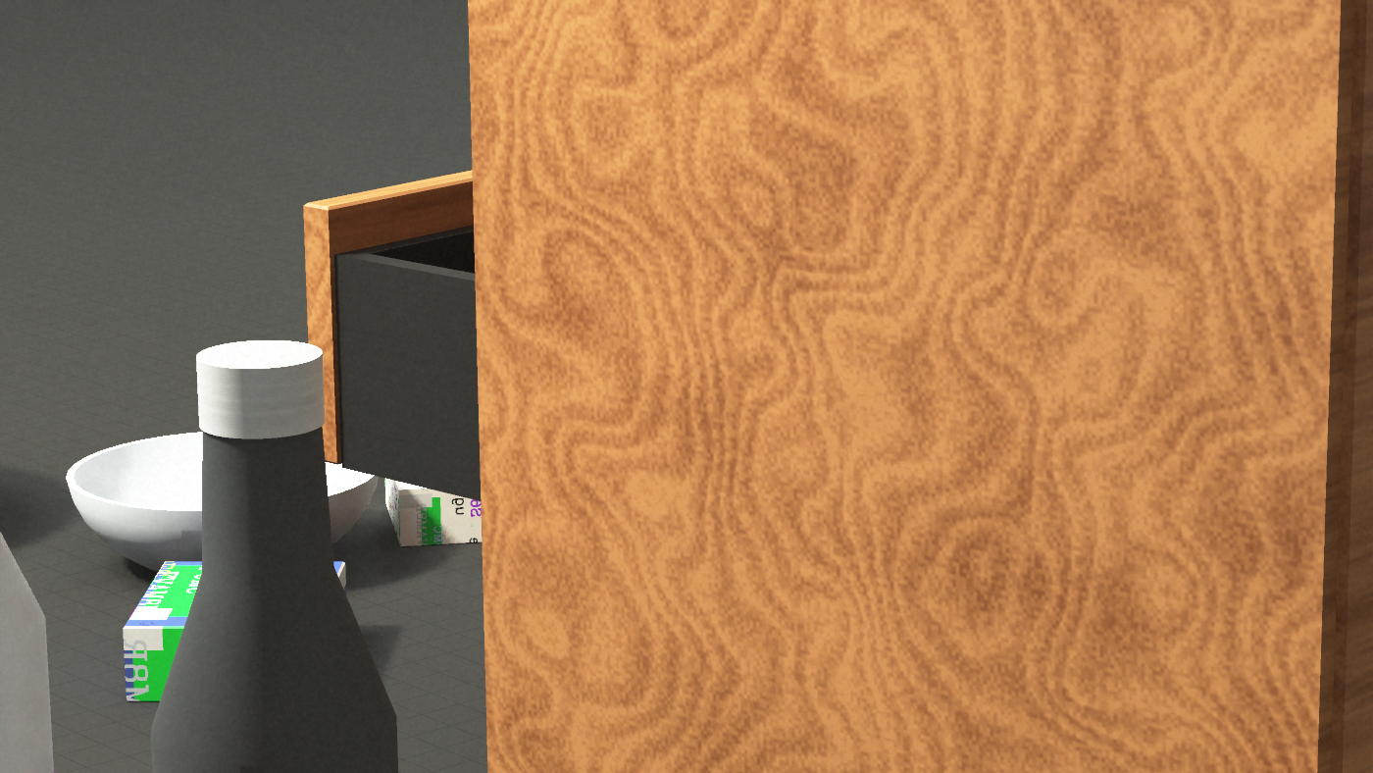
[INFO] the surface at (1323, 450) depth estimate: 94 cm
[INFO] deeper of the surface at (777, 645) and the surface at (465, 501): The surface at (465, 501)
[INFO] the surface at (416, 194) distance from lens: 123 cm
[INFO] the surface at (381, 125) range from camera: 257 cm
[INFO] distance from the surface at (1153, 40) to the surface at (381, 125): 166 cm
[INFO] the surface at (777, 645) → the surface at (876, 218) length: 14 cm
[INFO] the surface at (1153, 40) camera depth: 95 cm
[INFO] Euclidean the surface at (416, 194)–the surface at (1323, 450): 40 cm
